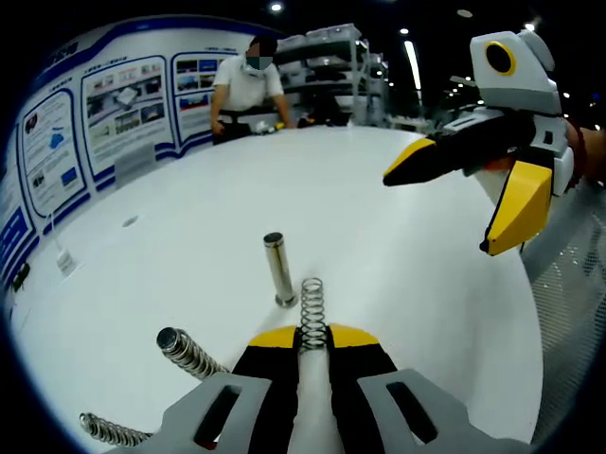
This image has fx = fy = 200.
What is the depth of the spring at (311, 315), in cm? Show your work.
True span ≈ 1.6 cm
Edges: (300, 315), (324, 316)
Span in pixels = √((324 − 300)² + (316 − 315)²) = 24 px
Distance = focal length × true span / span in pixels = 200 × 1.6 / 24 = 13.3 cm
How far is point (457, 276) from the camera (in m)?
0.14
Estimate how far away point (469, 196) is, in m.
0.29
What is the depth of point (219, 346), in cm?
11.0
